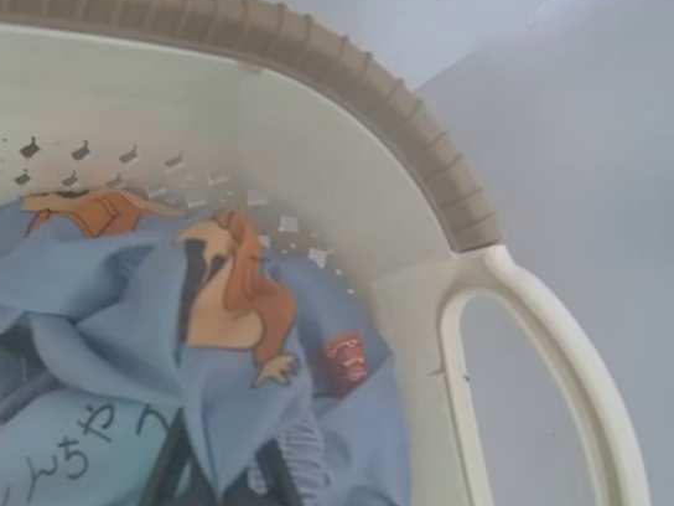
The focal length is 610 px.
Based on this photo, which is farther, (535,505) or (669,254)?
(669,254)

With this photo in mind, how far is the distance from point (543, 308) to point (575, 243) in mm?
292

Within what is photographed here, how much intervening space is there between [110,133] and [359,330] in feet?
0.268

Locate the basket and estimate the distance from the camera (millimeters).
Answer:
[311, 58], 141 millimeters

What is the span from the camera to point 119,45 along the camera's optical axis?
122 mm

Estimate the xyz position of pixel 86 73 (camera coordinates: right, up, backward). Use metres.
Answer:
(-0.052, 0.037, -0.126)

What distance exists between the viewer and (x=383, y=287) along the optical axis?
18.0 cm

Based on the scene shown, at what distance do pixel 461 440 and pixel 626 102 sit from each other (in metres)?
0.399

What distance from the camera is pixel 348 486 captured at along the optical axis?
5.98 inches

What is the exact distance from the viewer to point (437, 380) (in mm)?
177

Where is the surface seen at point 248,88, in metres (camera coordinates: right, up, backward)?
(-0.021, 0.038, -0.146)

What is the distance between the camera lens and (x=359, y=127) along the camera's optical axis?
154 millimetres

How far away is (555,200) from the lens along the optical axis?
425 mm

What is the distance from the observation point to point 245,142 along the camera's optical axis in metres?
0.160

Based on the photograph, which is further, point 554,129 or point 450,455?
point 554,129

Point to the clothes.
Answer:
[120, 370]

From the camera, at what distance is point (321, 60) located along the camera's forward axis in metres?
0.141

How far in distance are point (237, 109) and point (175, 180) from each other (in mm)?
30

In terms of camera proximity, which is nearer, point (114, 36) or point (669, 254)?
point (114, 36)
